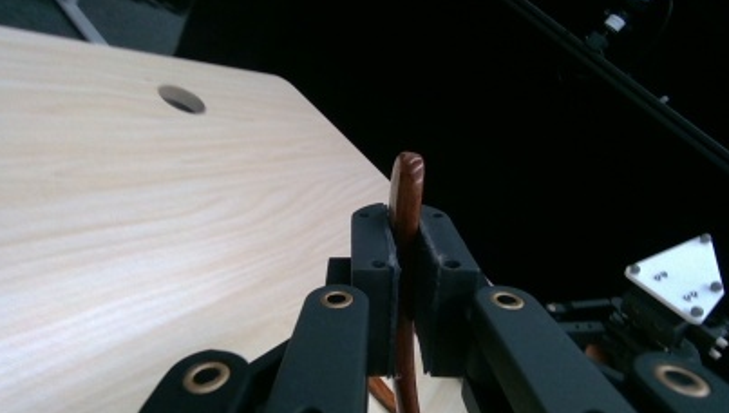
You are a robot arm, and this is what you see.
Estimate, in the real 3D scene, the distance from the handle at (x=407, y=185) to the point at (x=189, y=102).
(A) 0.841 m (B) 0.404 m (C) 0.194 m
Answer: B
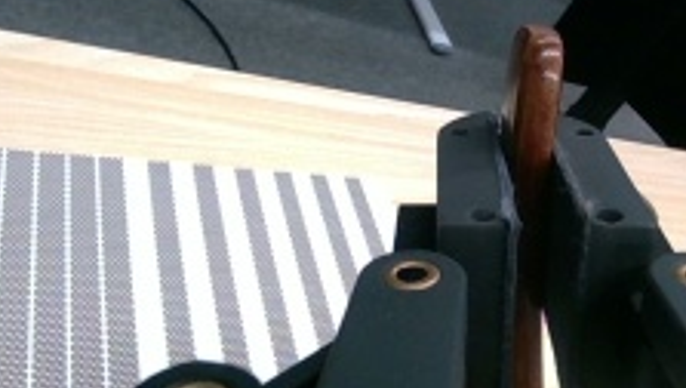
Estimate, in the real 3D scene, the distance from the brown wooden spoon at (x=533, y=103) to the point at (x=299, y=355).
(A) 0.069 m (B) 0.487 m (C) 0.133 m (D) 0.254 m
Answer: D
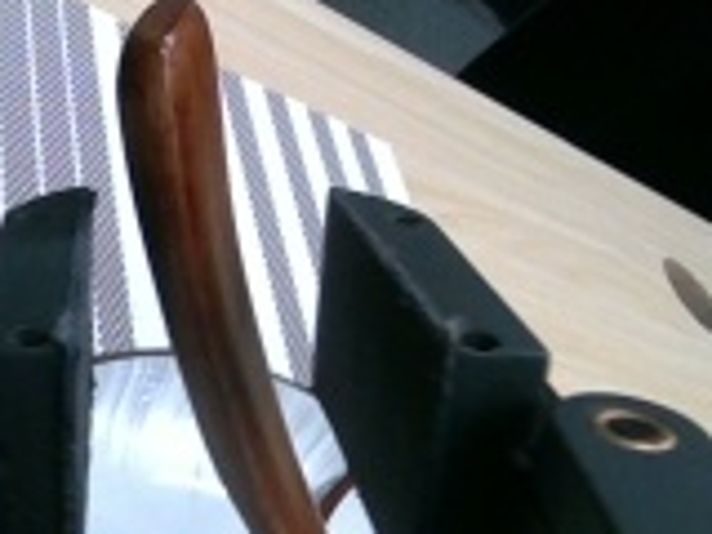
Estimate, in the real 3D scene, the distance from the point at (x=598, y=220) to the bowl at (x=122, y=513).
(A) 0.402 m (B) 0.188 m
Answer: A
